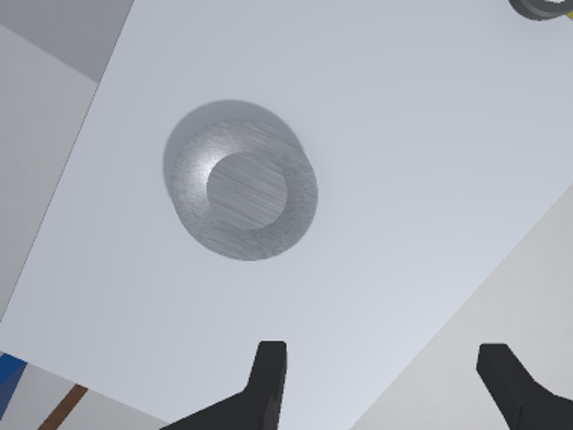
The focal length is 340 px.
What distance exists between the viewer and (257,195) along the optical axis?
1.328ft

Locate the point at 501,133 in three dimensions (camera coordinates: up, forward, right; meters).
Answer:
(0.093, 0.358, 0.245)

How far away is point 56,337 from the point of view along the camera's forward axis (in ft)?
1.649

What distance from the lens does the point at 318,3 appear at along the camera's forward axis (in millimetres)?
337

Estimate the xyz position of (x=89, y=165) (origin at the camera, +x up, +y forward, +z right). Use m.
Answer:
(0.058, 0.415, -0.224)

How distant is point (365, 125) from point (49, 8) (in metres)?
1.318

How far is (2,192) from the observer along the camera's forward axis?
142.5 cm

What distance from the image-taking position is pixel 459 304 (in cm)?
43.3

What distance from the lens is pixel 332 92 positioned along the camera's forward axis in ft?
1.190

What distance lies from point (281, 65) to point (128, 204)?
24.3 centimetres

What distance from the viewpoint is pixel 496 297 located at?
1.390 m

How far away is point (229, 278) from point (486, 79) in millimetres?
383

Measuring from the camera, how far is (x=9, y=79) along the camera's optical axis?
1.279 m

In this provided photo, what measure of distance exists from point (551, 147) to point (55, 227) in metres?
0.599
